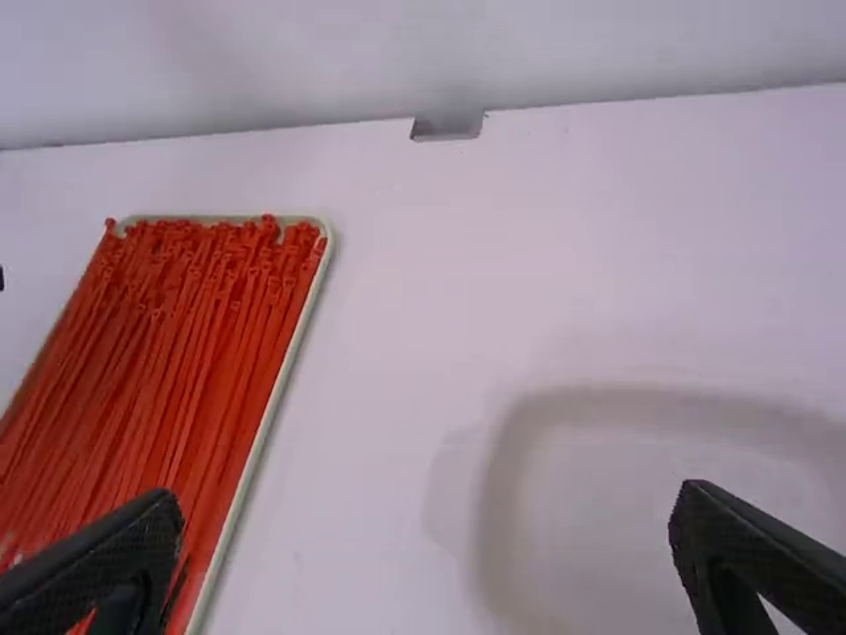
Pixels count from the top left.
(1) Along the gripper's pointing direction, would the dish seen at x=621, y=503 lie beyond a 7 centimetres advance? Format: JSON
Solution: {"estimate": true}
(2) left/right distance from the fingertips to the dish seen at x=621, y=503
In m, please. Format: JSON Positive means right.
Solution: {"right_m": 0.105}
